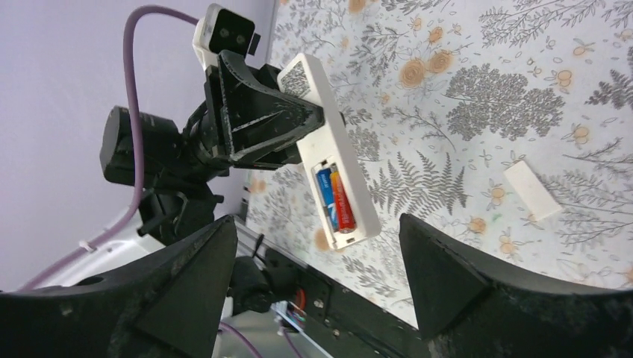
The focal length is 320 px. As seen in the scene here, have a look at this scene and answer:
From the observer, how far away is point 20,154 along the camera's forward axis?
1.813 feet

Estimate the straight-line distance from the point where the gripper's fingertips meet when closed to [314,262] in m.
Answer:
0.444

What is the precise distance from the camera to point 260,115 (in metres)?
0.263

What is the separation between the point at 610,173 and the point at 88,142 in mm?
780

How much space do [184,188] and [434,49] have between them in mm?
358

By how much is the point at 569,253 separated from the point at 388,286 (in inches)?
8.76

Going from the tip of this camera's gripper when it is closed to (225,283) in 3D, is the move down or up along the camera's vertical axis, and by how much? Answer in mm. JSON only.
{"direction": "down", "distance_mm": 23}

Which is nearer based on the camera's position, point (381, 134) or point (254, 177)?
point (381, 134)

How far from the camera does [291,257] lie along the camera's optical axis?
24.65 inches

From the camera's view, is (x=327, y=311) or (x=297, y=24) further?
(x=297, y=24)

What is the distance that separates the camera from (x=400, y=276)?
445mm

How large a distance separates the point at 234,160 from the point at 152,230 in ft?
0.539

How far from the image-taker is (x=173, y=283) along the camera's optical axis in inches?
3.37

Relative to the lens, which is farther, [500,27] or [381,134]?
[381,134]

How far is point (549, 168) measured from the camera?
323 millimetres

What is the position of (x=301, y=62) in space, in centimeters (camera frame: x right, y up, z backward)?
(-1.4, 9.2, -24.7)

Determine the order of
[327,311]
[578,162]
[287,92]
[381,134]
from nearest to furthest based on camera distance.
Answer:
[287,92] < [578,162] < [381,134] < [327,311]

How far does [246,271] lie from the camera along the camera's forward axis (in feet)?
1.722

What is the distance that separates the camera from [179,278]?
8.9cm

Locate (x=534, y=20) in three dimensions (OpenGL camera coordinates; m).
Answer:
(0.228, 0.173, -0.340)

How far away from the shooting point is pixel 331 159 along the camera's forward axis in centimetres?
22.8

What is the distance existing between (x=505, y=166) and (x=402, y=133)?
14.3 cm

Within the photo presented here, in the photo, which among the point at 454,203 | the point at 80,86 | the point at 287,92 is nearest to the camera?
the point at 287,92

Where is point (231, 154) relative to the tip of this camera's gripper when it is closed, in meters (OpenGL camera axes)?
(-0.071, 0.041, -0.111)

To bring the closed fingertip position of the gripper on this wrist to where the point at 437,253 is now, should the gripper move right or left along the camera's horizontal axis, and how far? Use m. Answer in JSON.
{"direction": "right", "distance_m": 0.038}

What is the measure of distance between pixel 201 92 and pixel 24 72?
302mm

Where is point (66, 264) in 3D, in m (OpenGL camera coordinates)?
(-0.274, -0.088, -0.345)
